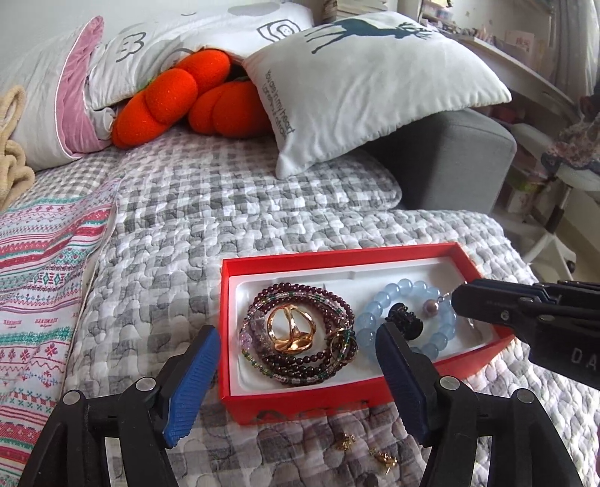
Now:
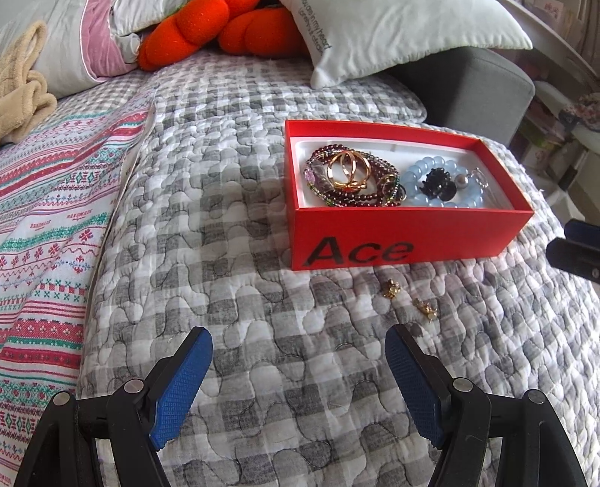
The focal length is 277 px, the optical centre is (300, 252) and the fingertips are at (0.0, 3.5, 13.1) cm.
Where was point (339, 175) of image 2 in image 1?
[283, 326]
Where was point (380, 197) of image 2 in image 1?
[327, 358]
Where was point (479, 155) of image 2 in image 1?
[454, 261]
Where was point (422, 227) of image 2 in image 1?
[374, 389]
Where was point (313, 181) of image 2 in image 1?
[249, 346]
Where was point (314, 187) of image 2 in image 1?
[248, 354]
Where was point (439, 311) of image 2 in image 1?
[400, 457]
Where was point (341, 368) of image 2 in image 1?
out of view
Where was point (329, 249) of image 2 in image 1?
[271, 415]
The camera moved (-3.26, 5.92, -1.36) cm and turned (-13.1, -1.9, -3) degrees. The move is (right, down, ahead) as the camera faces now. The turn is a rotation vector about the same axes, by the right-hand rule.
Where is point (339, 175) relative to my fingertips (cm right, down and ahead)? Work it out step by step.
In image 1: (283, 326)
Lens distortion: small
With the camera's turn undone = (283, 326) rotated by (13.1, 1.9, 3) degrees = (291, 260)
Shift in y = 260 - 175 = 85 px
Pixels from centre = 260 - 252 = 8 px
Depth = (focal length * move down - pixels from centre * move ahead) / shift = (277 * 5.92 - 8 * (-1.36)) / 85 = (1639.84 - (-10.88)) / 85 = 1650.72 / 85 = 19.4 cm
Right of the camera = (x - centre x) * depth / focal length = (339 - 300) * 19.4 / 277 = 2.7 cm
Down from the camera = (y - centre y) * depth / focal length = (175 - 252) * 19.4 / 277 = -5.4 cm
Offset = (right, down, depth) - fingertips = (2.7, -5.4, 19.4) - (0.0, 3.5, 13.1) = (2.7, -8.9, 6.3) cm
Is that point where the fingertips would close? no
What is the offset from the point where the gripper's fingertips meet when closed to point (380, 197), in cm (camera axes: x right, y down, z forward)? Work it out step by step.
In image 1: (327, 358)
Lens distortion: small
With the camera's turn undone = (327, 358) rotated by (13.1, 1.9, 3) degrees = (331, 292)
Shift in y = 292 - 197 = 95 px
Pixels from centre = 292 - 252 = 40 px
Depth = (focal length * move down - pixels from centre * move ahead) / shift = (277 * 5.92 - 40 * (-1.36)) / 95 = (1639.84 - (-54.4)) / 95 = 1694.24 / 95 = 17.8 cm
Right of the camera ~ 5.4 cm
Down from the camera ~ -3.6 cm
Offset = (right, down, depth) - fingertips = (5.4, -3.6, 17.8) - (0.0, 3.5, 13.1) = (5.4, -7.1, 4.7) cm
Is that point where the fingertips would close? no
